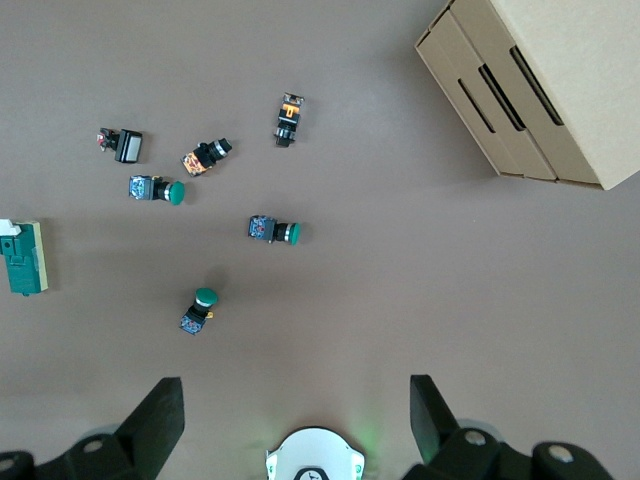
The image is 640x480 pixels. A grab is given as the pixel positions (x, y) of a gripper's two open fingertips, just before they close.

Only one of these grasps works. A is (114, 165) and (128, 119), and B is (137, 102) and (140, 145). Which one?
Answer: A

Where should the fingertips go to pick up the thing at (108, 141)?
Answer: [[119, 125], [122, 167]]

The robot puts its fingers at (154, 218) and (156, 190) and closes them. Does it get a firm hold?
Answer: No

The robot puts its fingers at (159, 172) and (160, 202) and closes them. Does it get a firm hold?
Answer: Yes

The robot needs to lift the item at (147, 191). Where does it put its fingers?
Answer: [[159, 204], [161, 170]]

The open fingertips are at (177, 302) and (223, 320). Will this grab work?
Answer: Yes

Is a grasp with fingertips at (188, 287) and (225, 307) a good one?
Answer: Yes

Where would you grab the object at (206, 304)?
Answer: [[187, 300], [218, 317]]

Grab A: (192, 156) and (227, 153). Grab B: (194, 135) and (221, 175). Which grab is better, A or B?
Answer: B

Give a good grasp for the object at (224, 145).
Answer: [[198, 140], [220, 169]]

